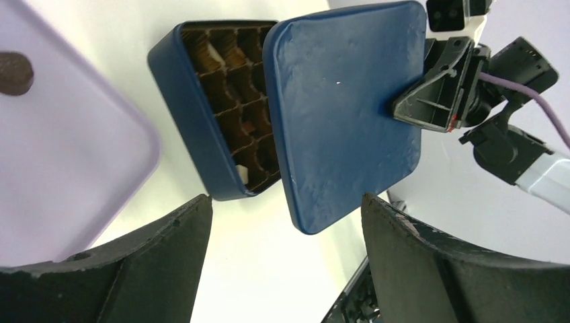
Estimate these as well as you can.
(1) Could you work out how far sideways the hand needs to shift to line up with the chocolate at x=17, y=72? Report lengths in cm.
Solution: It comes to 19.0 cm left.
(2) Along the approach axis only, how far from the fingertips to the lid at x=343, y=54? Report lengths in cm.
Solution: Still 13.3 cm.
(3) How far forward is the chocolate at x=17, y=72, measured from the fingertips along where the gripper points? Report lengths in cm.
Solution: Close to 9.9 cm.
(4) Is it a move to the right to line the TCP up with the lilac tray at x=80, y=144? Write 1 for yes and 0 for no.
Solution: 0
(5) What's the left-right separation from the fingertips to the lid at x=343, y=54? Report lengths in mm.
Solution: 46 mm right or so.
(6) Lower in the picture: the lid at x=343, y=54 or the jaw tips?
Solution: In the picture, the jaw tips appear lower than the lid at x=343, y=54.
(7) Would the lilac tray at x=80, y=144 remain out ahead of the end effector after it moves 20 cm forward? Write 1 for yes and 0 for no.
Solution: 0
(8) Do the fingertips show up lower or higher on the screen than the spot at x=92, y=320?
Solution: The fingertips are higher in the photo.
